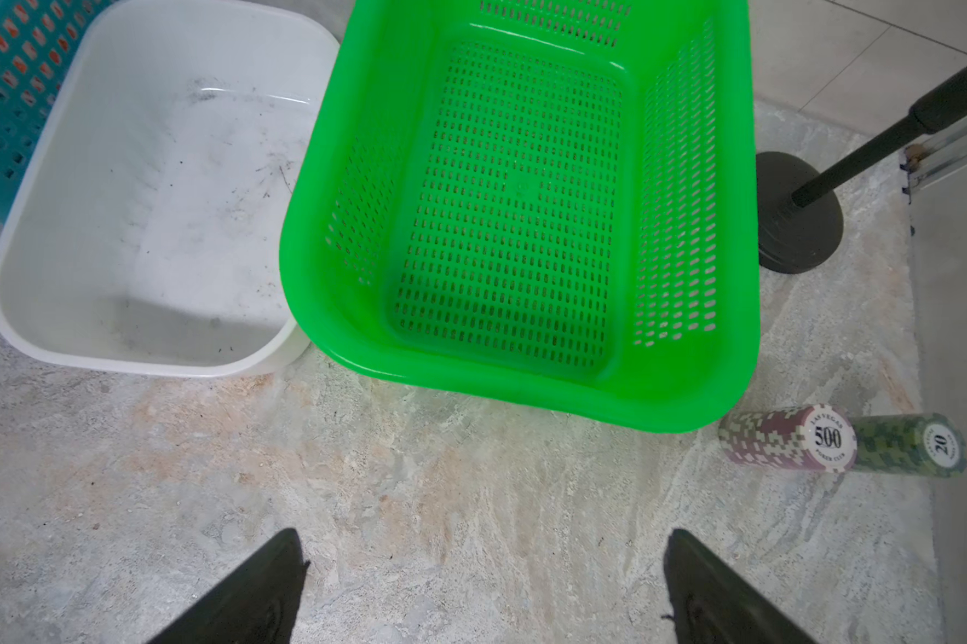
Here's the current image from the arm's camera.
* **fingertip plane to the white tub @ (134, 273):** 8 inches.
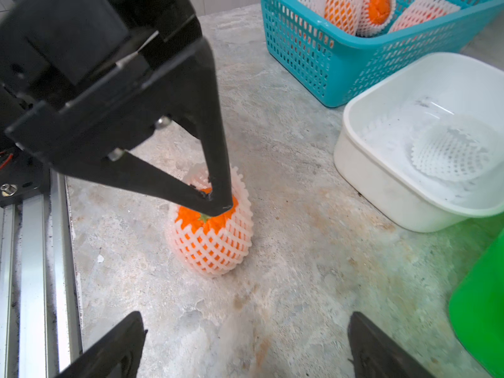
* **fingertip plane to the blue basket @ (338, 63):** 10 inches.
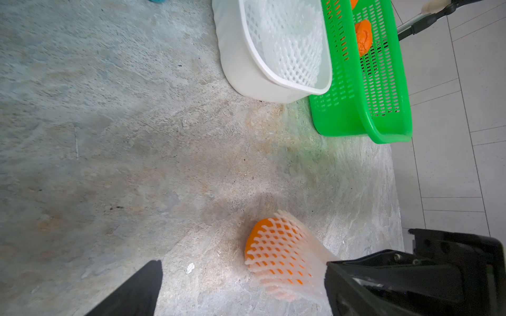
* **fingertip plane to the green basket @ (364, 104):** 7 inches.
